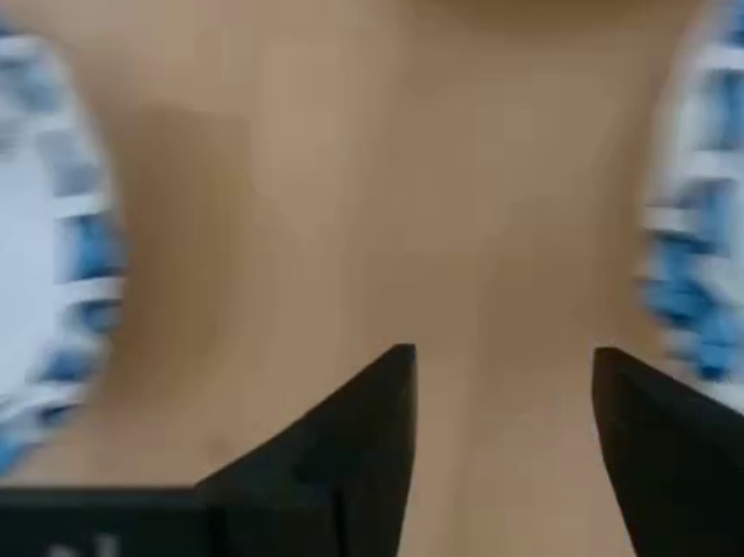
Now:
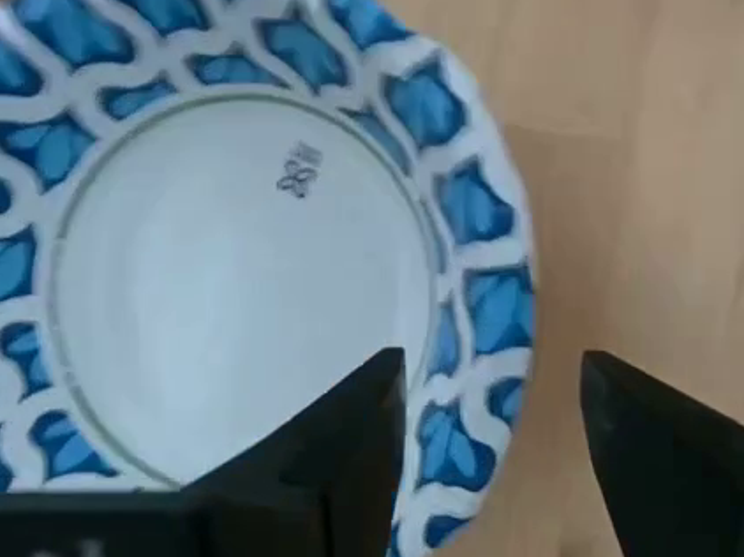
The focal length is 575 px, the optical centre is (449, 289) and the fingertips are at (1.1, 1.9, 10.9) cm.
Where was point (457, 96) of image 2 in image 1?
[40, 83]
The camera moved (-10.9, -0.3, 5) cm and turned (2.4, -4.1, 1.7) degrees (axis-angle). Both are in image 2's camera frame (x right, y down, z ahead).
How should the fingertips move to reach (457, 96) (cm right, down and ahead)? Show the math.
Same point in image 1: (40, 83)
Lens distortion: small
Without the rotation = (40, 83) rotated by (-2.4, 4.1, -1.7) degrees = (99, 129)
Parallax in x = 99 - 457 = -358 px
Pixels from centre = 99 - 449 = -350 px
Depth = (focal length · move right - pixels from centre · move ahead) / parallax = (575 · (-10.9) - (-350) · 5) / (-358) = (-6267.5 - (-1750)) / (-358) = -4517.5 / (-358) = 12.6 cm
Right of the camera = (x - centre x) · depth / focal length = (457 - 449) · 12.6 / 575 = 0.2 cm
Down from the camera = (y - centre y) · depth / focal length = (96 - 289) · 12.6 / 575 = -4.2 cm
From the fingertips = (right, down, depth) - fingertips = (0.2, -4.2, 12.6) - (1.1, 1.9, 10.9) = (-0.9, -6.1, 1.7) cm
Would the fingertips close on that exact spot? no
